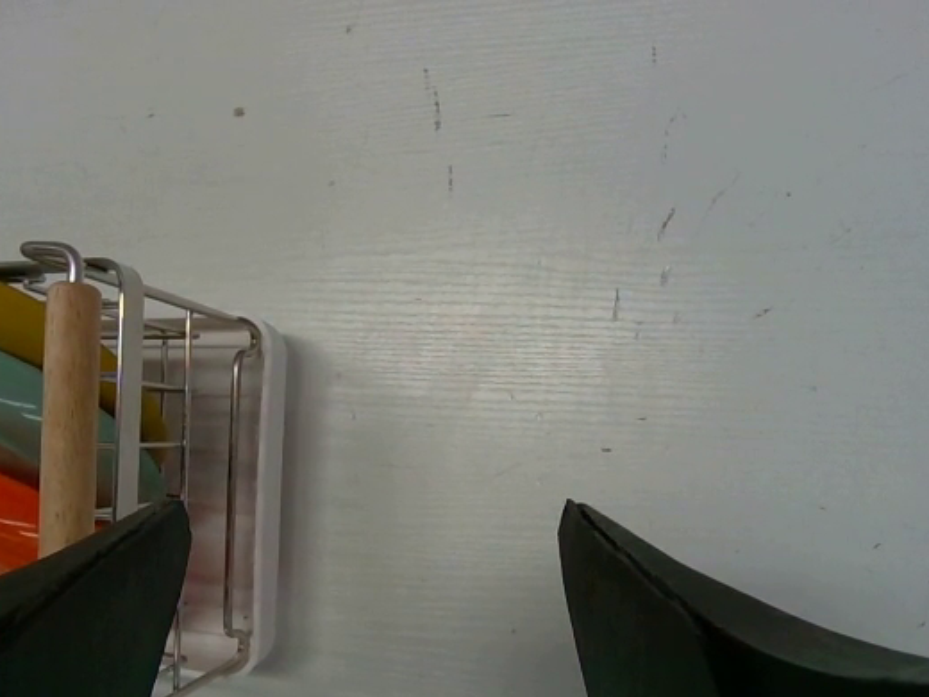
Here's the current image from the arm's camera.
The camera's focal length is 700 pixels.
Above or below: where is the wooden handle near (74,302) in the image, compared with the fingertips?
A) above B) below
A
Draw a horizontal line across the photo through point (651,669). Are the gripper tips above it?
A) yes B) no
A
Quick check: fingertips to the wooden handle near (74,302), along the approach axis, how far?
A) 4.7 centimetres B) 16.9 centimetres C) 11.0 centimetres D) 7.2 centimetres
D
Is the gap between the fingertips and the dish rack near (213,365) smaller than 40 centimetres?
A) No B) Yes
B
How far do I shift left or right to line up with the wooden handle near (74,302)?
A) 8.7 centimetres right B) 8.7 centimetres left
B
